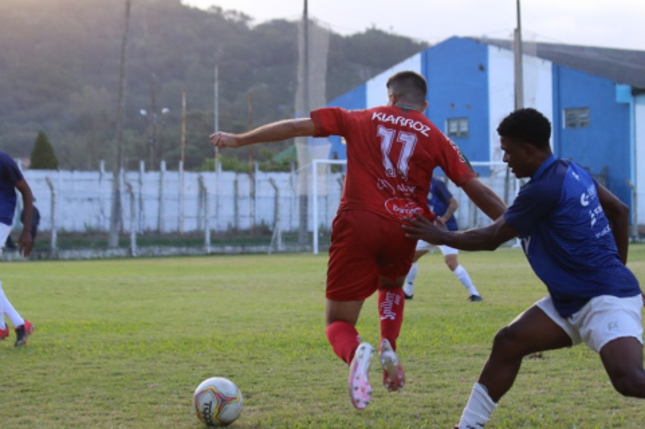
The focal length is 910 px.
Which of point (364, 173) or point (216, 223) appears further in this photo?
point (216, 223)

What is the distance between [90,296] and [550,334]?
36.2 ft

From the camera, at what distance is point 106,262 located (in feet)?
89.8

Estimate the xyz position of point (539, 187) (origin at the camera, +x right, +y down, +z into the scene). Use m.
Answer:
(1.08, -0.14, 4.45)

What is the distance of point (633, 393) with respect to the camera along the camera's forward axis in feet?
13.7

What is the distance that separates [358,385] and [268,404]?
1333 mm

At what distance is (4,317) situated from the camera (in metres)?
9.30

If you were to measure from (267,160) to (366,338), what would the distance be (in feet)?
158

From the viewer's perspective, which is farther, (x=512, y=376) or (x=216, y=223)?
(x=216, y=223)

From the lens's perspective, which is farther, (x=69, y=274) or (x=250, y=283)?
(x=69, y=274)

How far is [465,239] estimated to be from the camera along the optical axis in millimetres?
4707

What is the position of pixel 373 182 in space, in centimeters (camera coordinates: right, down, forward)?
(30, -18, 531)

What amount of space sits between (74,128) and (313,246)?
37126mm

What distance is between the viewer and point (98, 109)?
66.1 metres

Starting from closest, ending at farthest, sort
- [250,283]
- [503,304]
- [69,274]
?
[503,304] → [250,283] → [69,274]

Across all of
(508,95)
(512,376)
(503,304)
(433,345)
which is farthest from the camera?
(508,95)

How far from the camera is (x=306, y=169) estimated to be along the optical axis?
110 feet

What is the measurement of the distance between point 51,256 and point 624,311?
26.5 metres

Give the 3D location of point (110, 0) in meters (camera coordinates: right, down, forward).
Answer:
(-18.05, -18.28, 79.65)

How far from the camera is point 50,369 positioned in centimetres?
745

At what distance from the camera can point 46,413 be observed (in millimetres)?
5739

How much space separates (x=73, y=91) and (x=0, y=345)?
6120 cm

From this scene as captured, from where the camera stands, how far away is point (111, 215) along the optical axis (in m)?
30.8
